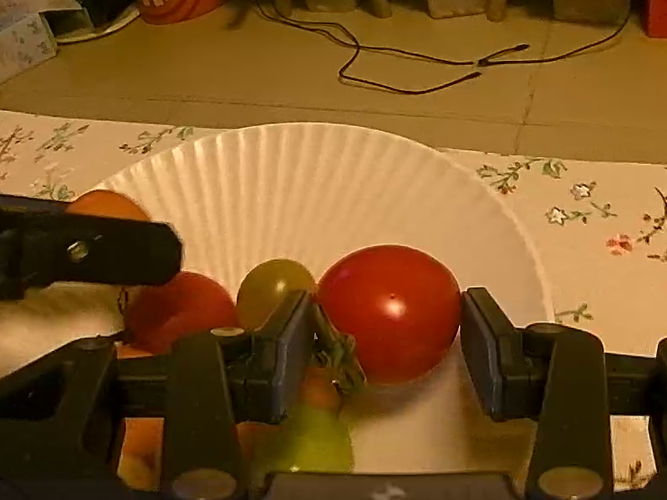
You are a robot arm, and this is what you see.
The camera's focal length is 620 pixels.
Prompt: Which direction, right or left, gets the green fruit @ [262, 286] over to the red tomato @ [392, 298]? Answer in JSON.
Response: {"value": "right"}

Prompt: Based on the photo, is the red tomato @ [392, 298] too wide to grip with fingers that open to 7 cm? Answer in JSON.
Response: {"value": false}

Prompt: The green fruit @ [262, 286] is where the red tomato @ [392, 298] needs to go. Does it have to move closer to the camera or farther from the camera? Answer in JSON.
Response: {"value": "farther"}

